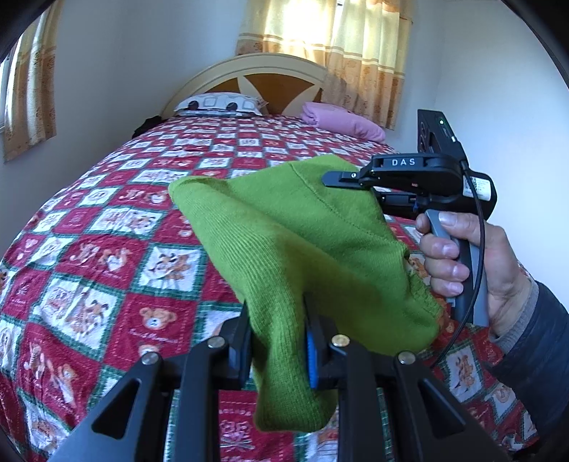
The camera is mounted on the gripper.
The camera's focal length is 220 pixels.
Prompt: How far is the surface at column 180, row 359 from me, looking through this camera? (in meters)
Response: Depth: 0.065 meters.

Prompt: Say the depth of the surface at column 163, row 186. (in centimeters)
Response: Approximately 41.2 centimeters.

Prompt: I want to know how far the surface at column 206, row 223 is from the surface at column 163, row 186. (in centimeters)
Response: I'd say 34.8 centimeters.

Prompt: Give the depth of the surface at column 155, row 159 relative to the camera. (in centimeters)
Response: The camera is 53.2 centimeters from the surface at column 155, row 159.

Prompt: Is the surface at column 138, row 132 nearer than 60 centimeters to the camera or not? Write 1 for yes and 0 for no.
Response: 0

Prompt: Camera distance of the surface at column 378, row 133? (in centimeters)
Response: The depth is 132.0 centimeters.

